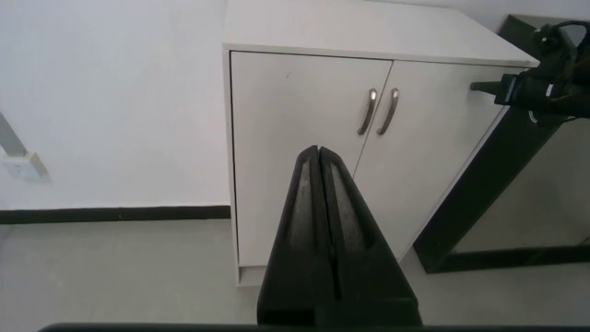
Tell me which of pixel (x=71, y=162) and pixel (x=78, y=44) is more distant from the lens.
Pixel (x=71, y=162)
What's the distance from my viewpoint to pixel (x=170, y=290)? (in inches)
About 34.6 in
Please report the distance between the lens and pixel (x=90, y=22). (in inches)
About 23.8 in
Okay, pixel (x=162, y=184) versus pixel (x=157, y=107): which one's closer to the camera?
Pixel (x=157, y=107)
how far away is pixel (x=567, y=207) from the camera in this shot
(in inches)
About 32.4 in
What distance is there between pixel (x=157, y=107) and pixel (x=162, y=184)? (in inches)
About 11.1 in
